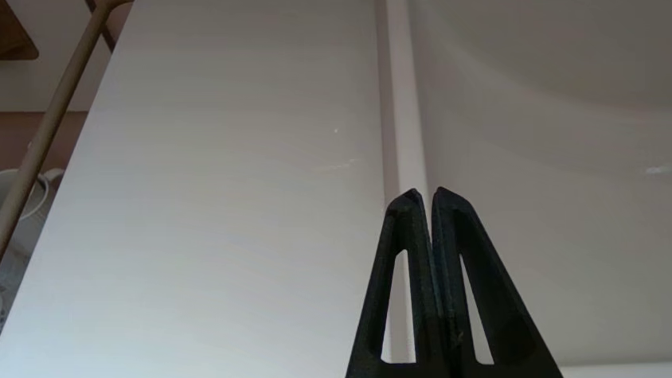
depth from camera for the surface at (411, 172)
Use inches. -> 11.0 in
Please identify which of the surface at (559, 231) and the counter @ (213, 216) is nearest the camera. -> The counter @ (213, 216)
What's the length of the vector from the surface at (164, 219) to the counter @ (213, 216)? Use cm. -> 2.9 cm
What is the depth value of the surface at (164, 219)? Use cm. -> 31.9 cm
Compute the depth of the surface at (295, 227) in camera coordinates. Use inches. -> 12.5 in
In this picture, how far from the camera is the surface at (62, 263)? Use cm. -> 29.7 cm
